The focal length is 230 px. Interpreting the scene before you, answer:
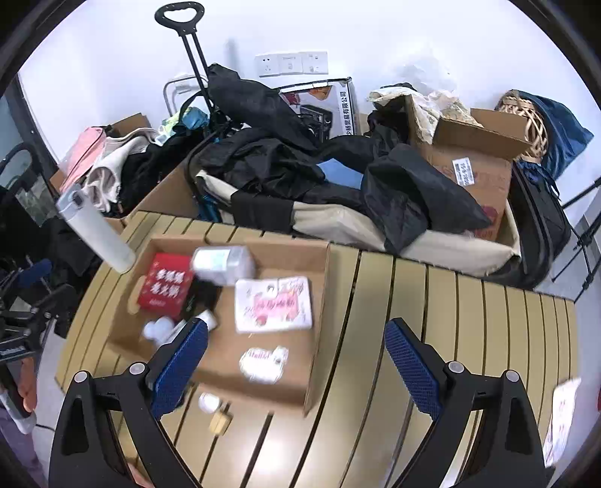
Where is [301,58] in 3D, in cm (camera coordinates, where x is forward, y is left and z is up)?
(55.5, -1.7, 64.5)

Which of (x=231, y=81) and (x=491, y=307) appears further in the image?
(x=231, y=81)

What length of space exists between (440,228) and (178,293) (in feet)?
1.418

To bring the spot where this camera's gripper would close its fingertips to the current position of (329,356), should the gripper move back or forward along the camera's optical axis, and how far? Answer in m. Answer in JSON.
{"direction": "forward", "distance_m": 0.156}

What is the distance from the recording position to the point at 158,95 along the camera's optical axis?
0.754 m

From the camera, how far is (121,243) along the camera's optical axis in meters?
0.384

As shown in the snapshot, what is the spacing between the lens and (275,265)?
35.4 centimetres

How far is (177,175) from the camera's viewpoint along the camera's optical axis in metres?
0.623

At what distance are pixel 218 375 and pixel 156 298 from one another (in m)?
0.158

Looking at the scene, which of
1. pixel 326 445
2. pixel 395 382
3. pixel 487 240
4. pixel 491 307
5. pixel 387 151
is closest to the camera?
pixel 326 445

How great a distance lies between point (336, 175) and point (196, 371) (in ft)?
1.723

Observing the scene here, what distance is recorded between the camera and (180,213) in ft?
2.208

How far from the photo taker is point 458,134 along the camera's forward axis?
0.291m

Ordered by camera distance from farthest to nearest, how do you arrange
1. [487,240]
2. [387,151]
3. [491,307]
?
[387,151] > [487,240] > [491,307]

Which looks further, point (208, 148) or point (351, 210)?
point (208, 148)

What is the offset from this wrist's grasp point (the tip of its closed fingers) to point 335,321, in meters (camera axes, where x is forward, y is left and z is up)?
(0.182, -0.055, -0.057)

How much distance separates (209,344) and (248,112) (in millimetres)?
574

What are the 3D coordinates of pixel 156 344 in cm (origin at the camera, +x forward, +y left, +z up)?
(31.1, 23.0, -14.9)

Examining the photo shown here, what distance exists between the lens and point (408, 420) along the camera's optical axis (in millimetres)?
216

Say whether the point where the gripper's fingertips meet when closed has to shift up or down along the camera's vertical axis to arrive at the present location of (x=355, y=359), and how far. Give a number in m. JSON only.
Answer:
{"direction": "down", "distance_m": 0.102}

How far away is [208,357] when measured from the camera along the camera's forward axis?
0.297m

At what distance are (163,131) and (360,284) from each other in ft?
2.445

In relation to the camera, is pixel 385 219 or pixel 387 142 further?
pixel 387 142

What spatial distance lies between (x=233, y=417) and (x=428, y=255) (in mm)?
393

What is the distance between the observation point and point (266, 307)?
0.314 m

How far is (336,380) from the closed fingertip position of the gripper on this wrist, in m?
0.193

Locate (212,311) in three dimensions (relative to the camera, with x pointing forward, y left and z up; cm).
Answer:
(33.7, 13.0, -8.8)
